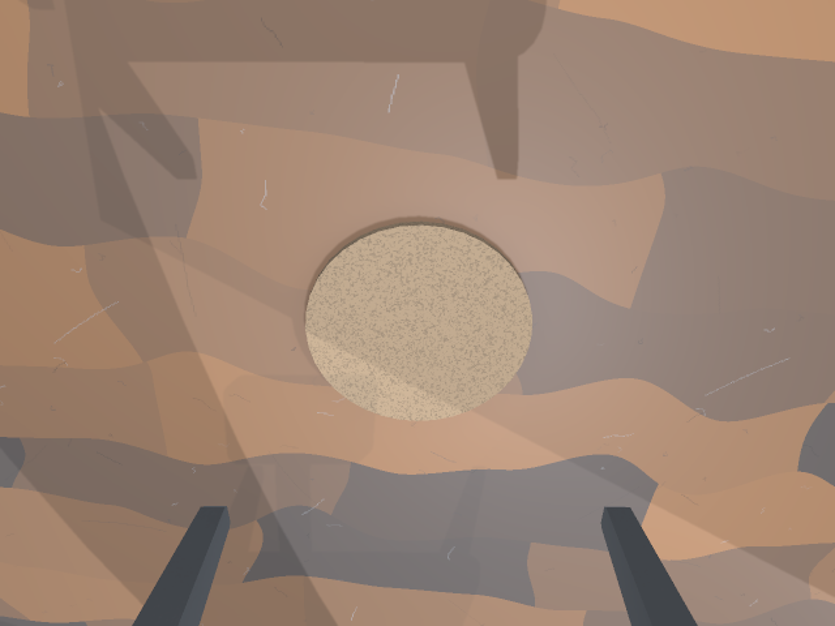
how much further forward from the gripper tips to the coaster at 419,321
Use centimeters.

10.3 centimeters.

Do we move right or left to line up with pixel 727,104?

Right.

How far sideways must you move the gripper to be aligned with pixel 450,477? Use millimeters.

Right by 17 millimeters.

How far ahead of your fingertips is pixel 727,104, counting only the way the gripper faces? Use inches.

4.2 inches.

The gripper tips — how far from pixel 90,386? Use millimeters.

182 millimeters.

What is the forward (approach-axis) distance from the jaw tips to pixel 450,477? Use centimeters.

10.7 centimeters.

